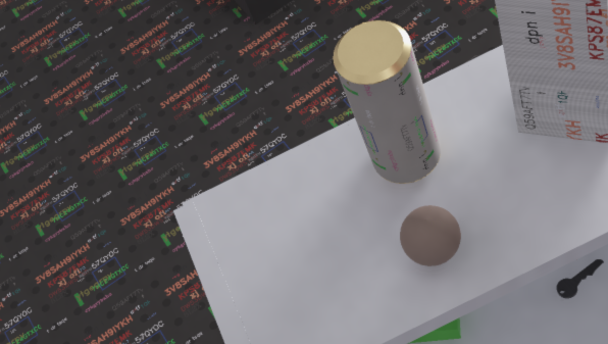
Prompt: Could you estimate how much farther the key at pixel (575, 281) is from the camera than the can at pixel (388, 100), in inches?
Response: roughly 9 inches

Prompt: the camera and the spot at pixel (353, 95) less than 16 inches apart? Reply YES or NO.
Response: NO

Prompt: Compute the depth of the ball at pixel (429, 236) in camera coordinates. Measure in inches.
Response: roughly 29 inches

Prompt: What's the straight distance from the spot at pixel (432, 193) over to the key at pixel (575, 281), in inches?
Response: roughly 9 inches

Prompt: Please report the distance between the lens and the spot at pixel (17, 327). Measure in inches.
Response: roughly 95 inches

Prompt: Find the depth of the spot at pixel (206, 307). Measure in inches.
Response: roughly 91 inches

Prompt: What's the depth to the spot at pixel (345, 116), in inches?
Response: roughly 98 inches

